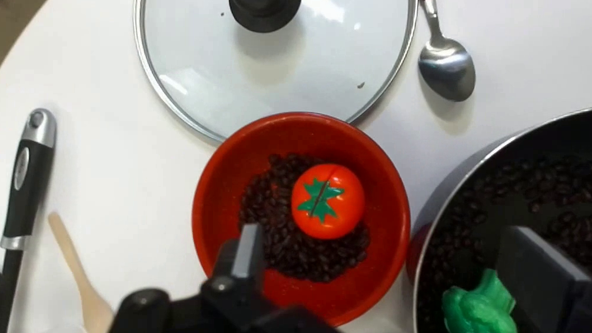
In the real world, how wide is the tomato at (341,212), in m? About 0.057 metres
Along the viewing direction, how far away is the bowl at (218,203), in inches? About 13.9 inches
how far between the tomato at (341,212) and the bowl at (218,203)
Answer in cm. About 10.3 centimetres
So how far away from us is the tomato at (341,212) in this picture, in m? About 0.322 metres
